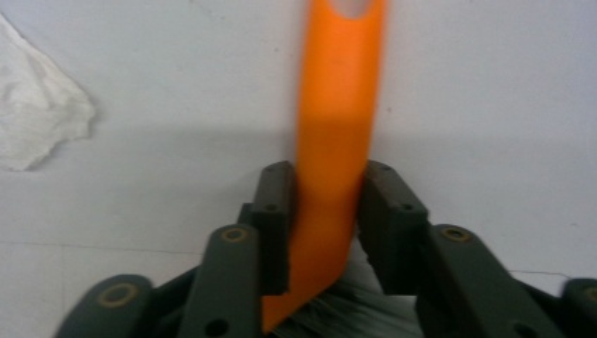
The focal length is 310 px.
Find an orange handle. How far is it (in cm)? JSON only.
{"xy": [338, 141], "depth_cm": 8.3}
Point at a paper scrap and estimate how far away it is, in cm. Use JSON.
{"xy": [35, 127], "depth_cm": 9.9}
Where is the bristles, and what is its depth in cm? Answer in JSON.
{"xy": [338, 313], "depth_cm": 9.7}
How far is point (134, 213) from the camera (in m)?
0.108
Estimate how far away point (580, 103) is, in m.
0.108
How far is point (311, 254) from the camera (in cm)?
8.9
